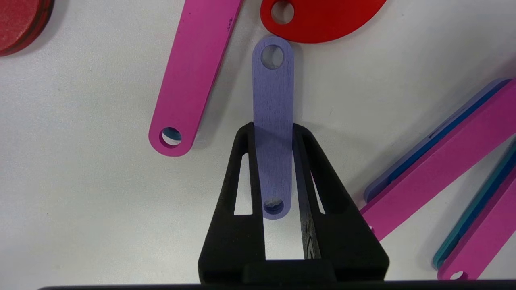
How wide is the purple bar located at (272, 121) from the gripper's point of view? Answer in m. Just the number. 0.017
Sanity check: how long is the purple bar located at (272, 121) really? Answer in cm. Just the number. 8.5
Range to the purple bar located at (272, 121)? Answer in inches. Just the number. 4.5
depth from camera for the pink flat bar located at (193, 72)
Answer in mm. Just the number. 106
